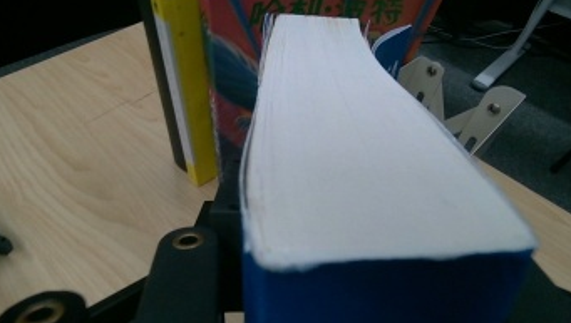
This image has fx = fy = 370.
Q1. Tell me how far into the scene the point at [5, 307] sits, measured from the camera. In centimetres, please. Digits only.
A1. 30.6

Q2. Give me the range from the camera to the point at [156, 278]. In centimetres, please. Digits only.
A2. 7.2

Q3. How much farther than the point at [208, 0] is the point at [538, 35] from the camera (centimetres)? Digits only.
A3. 164.0

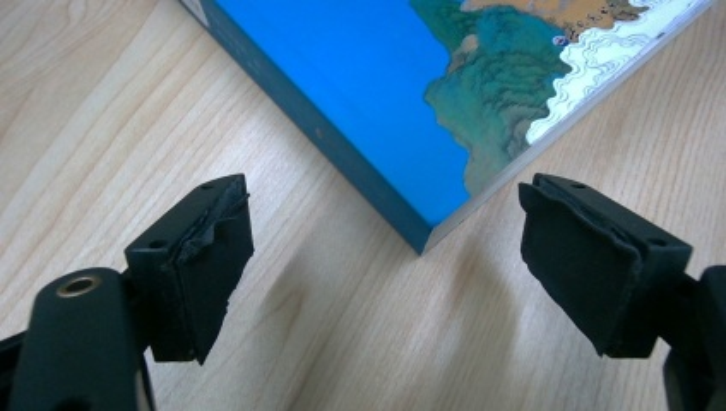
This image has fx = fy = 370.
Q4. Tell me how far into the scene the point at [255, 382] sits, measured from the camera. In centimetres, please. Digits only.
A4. 10.1

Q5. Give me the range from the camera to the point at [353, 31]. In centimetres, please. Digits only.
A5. 11.5

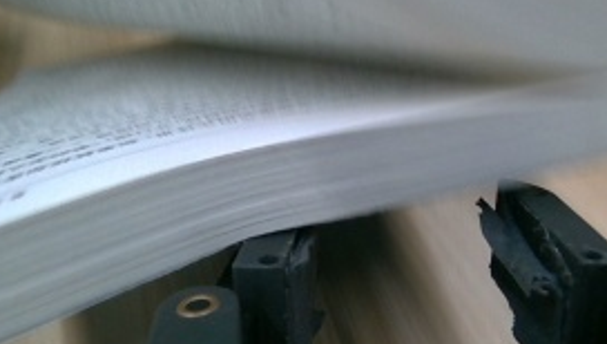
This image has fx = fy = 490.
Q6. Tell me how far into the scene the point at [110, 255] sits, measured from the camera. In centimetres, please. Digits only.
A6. 7.9

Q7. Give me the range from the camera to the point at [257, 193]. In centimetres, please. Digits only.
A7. 8.1

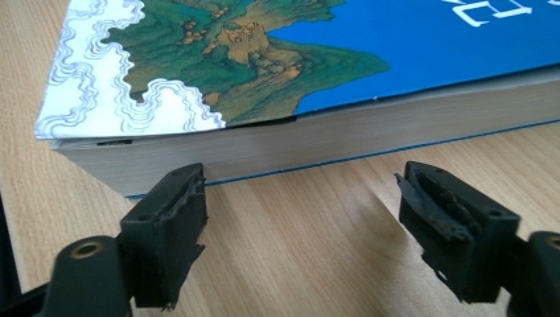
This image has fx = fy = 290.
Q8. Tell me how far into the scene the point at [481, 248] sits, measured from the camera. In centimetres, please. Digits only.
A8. 6.1

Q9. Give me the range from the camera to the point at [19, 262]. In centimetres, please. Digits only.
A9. 9.7

